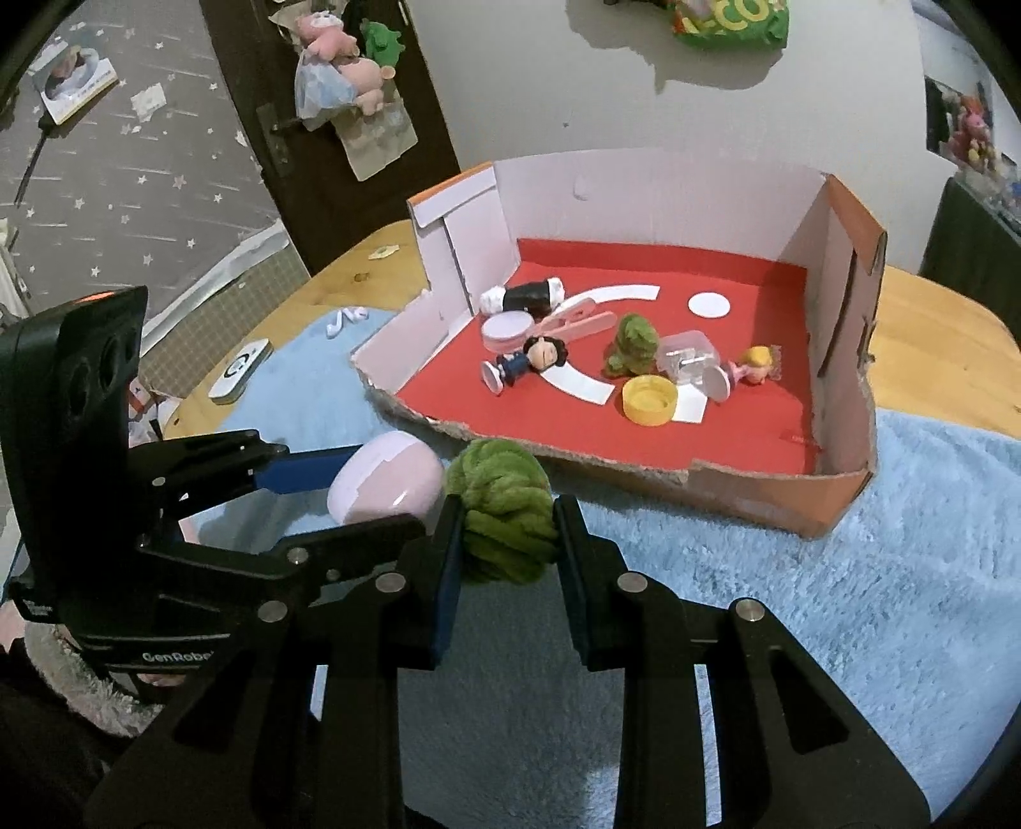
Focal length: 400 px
- the green fuzzy toy aperture needed: 1.0 inches.
- distance the box located at column 830, row 497 to the green fuzzy toy located at column 505, row 510: 4.8 inches.
- the box depth: 4.2 inches.
- sensor-to-green fuzzy toy distance: 4.3 inches.
